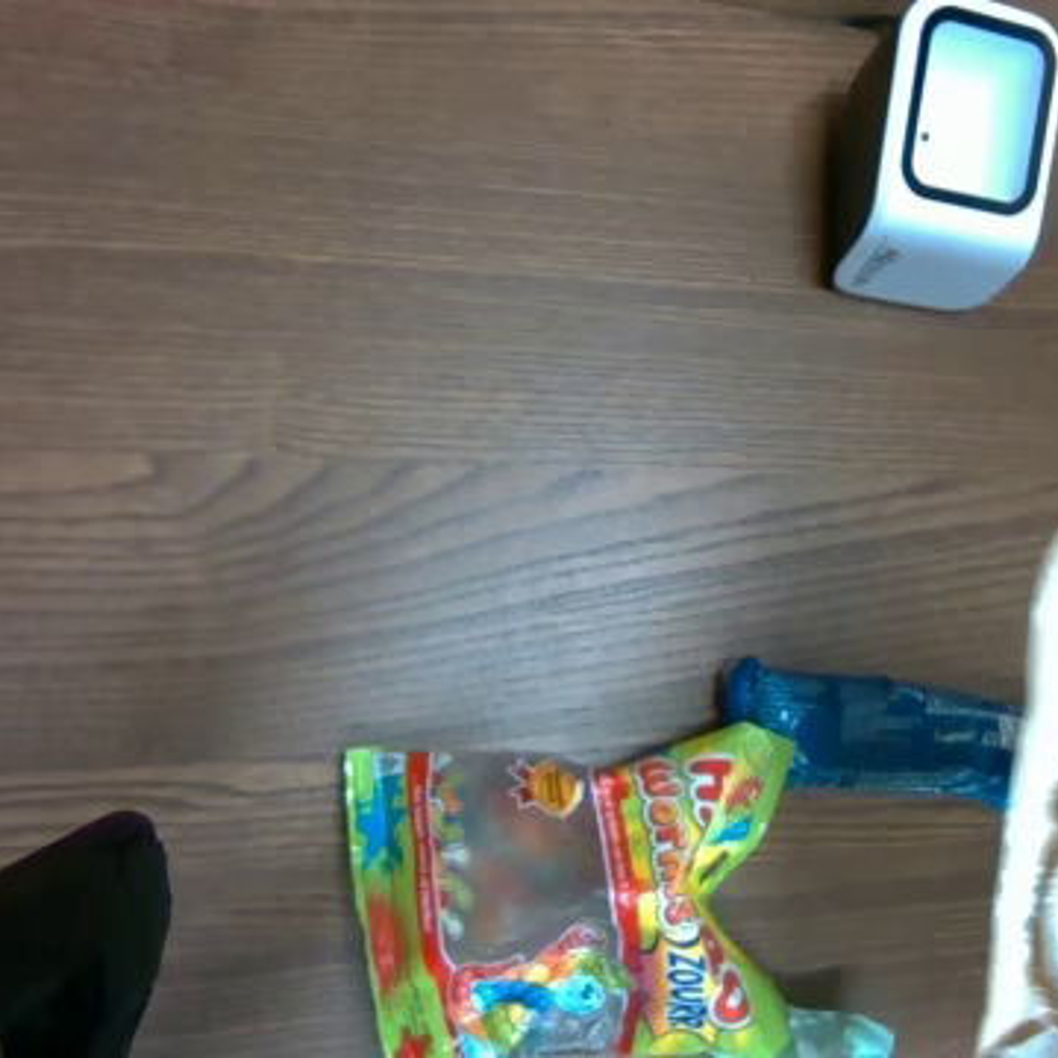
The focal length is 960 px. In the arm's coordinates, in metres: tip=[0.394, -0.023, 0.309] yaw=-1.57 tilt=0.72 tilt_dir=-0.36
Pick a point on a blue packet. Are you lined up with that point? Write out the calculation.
Blue packet: at (891, 736)
Spot straight below the gripper: (424, 764)
Gap right in the picture ≈ 0.199 m
Gap up in the picture ≈ 0.013 m
Picture right, in the arm's axes = (cos(yaw), sin(yaw)) = (cos(-1.57), sin(-1.57)) = (0.001, -1.000)
Picture up, in the arm's axes = (-sin(yaw), cos(yaw)) = (1.000, 0.001)
Move = gap right * picture right + gap up * picture up = 0.199 * (0.001, -1.000) + 0.013 * (1.000, 0.001) = (0.013, -0.199) m
Goal = tip + move = (0.394, -0.023) + (0.013, -0.199) = (0.407, -0.222) m
Distance to move = sqrt(0.013^2 + (-0.199)^2) = 0.199 m
Lined up (within 0.02 m)? 0.199 >= 0.02, so no
